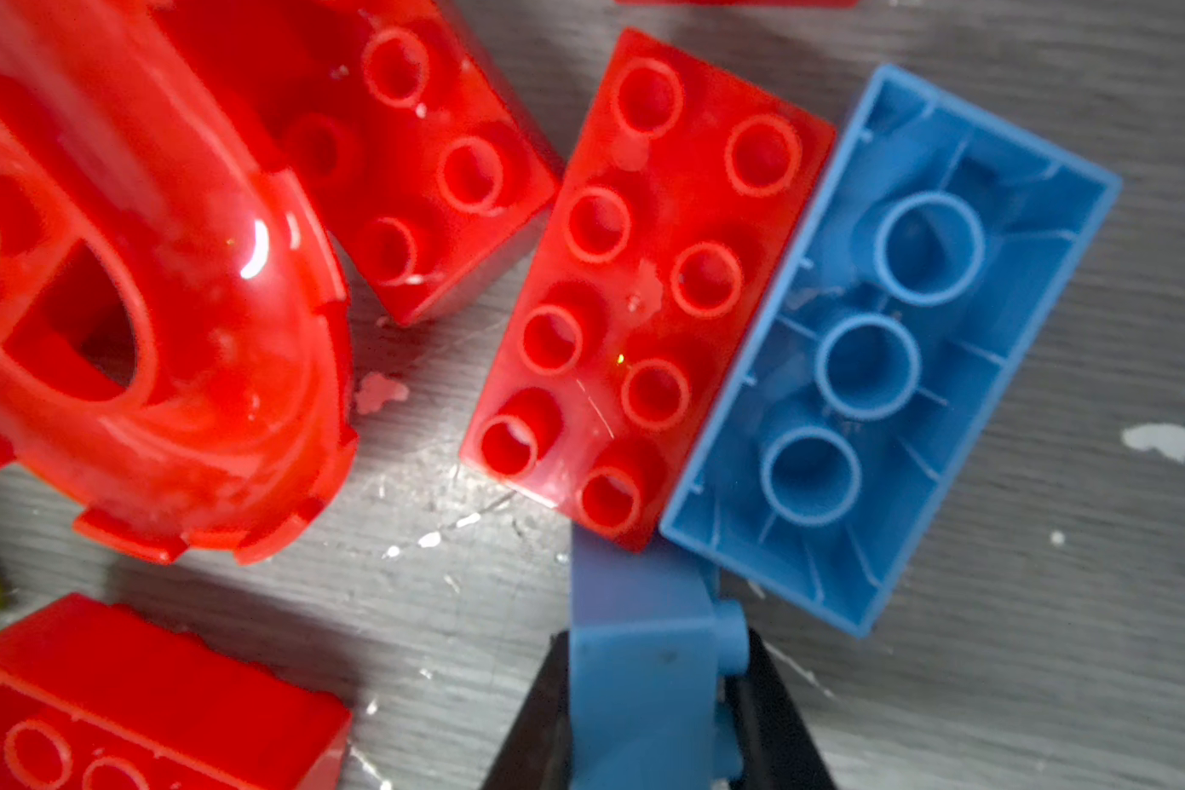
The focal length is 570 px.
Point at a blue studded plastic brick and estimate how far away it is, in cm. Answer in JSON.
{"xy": [952, 222], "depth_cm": 7.1}
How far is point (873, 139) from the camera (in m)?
0.075
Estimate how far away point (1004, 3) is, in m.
0.085
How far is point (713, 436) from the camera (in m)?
0.075
